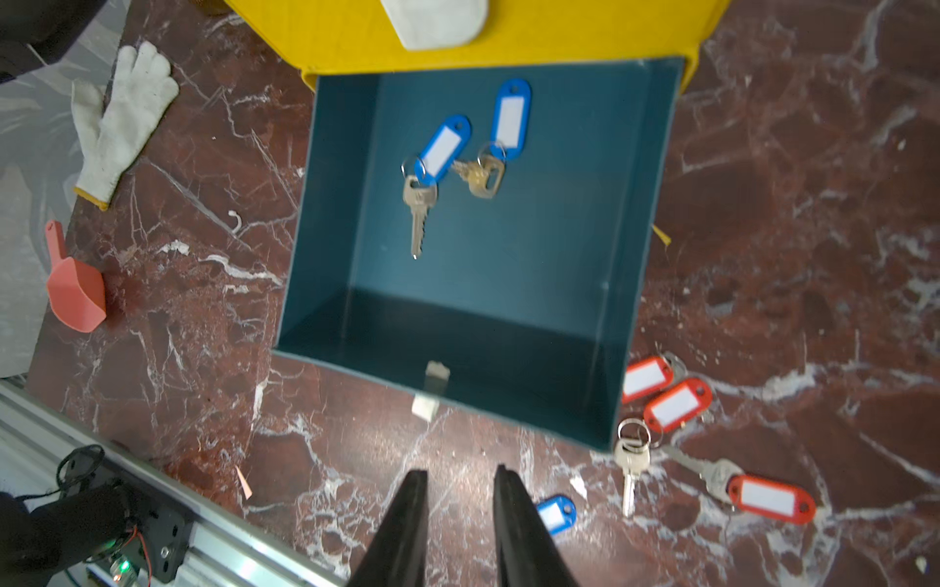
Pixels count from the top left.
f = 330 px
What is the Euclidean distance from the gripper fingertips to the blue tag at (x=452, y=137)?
0.205 m

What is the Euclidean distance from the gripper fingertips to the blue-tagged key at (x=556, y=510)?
0.209 m

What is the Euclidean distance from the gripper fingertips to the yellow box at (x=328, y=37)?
0.195 m

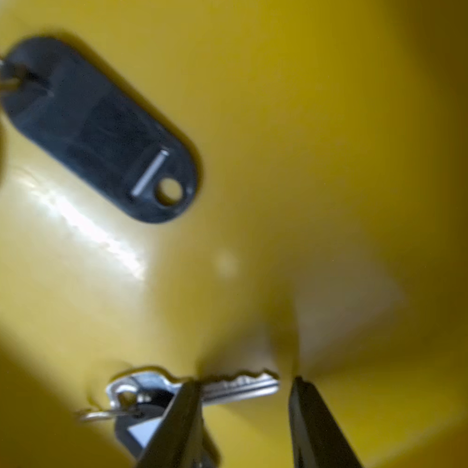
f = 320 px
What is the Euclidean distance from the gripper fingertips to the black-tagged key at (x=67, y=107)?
0.088 m

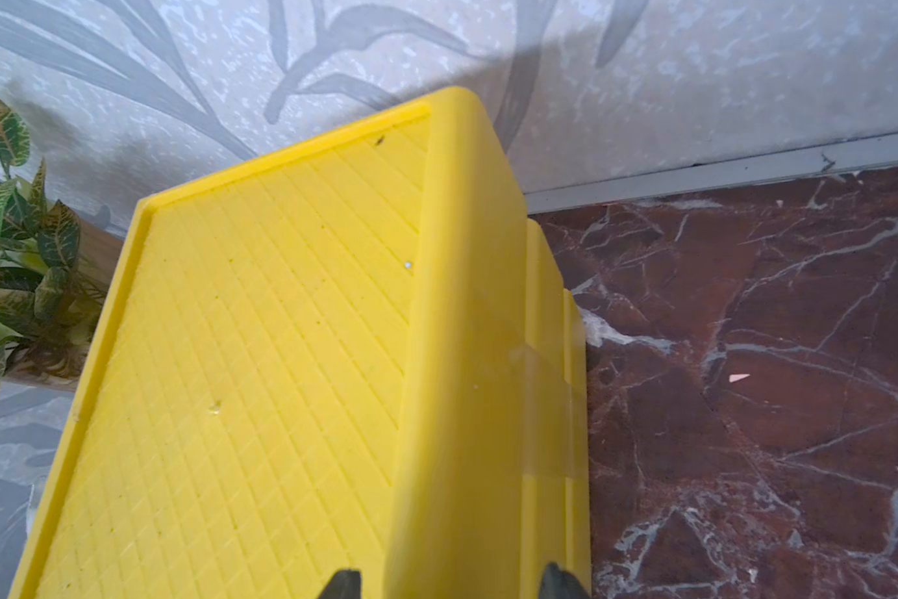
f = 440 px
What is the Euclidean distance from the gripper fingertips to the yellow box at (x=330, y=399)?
0.067 m

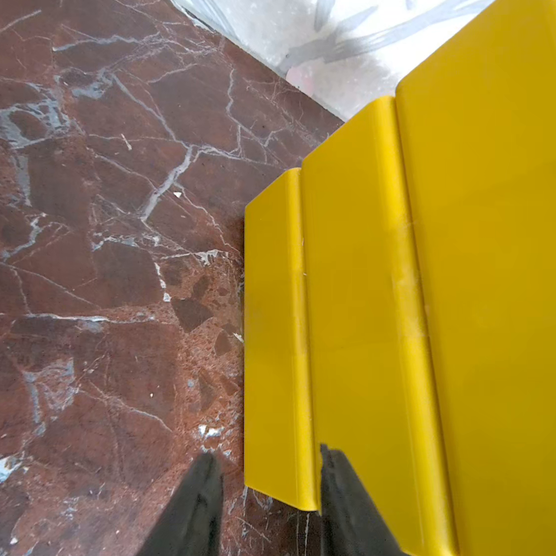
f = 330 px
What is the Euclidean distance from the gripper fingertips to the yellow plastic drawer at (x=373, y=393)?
0.072 m

